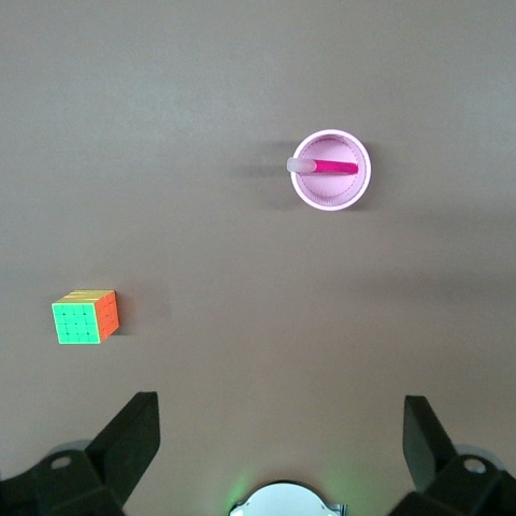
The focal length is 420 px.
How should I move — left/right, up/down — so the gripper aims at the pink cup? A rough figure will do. 5 cm right and 13 cm up in the gripper's frame.
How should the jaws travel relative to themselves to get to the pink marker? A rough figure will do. Move the gripper 0 cm right, 14 cm up and 31 cm forward.
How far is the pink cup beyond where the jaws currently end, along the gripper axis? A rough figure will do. Approx. 41 cm.
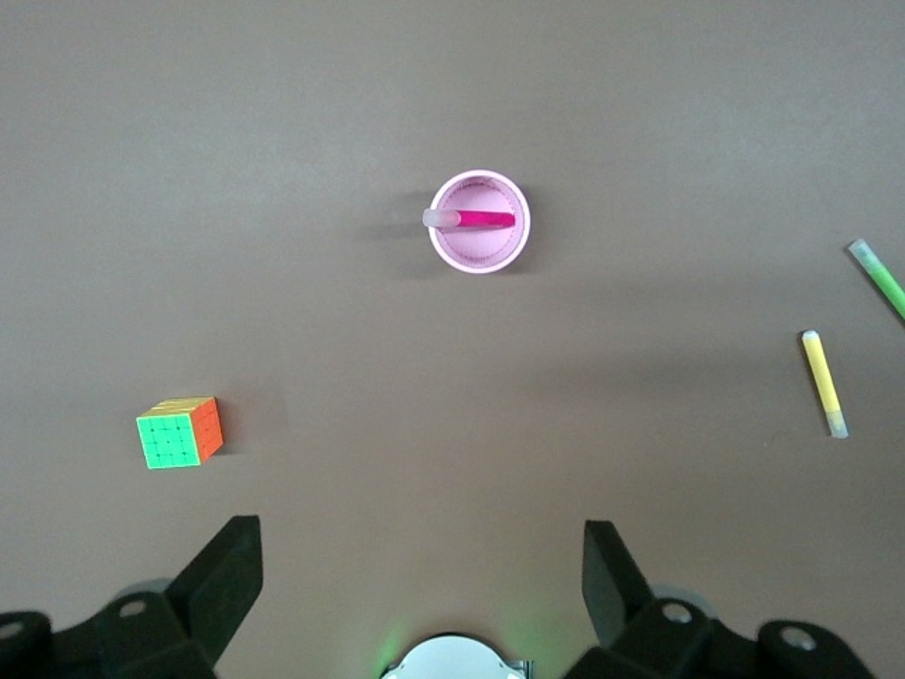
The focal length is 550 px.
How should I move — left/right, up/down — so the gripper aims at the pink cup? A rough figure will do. 3 cm right and 12 cm up in the gripper's frame.
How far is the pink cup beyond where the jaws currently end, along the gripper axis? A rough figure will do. Approx. 43 cm.
